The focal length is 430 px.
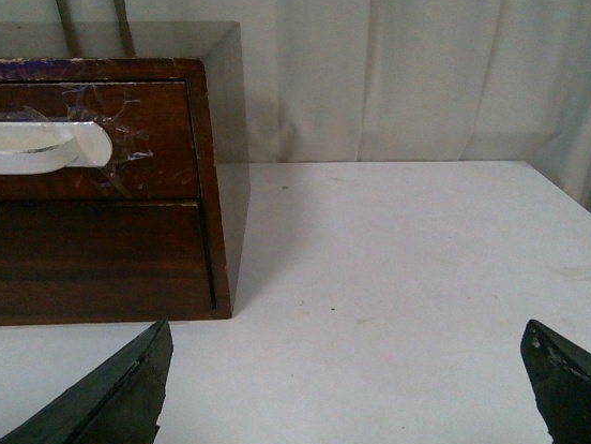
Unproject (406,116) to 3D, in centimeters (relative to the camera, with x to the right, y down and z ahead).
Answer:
(16.4, -15.6, 62.9)

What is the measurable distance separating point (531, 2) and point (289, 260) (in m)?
0.46

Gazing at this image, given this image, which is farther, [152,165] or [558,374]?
[152,165]

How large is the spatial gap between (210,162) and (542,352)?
23.9cm

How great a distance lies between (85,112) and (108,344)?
7.21 inches

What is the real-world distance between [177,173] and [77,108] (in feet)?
0.23

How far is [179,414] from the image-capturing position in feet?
0.95

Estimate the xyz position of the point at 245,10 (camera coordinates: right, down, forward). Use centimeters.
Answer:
(-6.3, -27.0, 54.8)

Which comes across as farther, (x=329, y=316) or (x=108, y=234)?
(x=329, y=316)

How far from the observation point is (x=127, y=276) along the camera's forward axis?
1.090 feet

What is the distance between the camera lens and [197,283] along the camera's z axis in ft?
1.11

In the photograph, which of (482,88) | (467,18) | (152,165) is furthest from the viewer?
(482,88)

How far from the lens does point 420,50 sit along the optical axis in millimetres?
576

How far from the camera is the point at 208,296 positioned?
0.35 metres

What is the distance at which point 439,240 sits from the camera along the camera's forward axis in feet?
1.59

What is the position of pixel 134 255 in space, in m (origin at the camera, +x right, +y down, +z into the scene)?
(-0.122, 0.026, 0.323)

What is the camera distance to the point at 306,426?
282 mm

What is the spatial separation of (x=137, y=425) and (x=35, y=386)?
28.5 cm

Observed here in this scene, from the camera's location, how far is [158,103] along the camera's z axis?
271 millimetres

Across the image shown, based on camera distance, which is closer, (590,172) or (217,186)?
(217,186)

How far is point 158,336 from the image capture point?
9.3cm

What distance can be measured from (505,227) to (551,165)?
24.5 centimetres

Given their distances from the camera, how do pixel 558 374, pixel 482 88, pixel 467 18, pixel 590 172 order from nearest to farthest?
pixel 558 374 → pixel 467 18 → pixel 482 88 → pixel 590 172
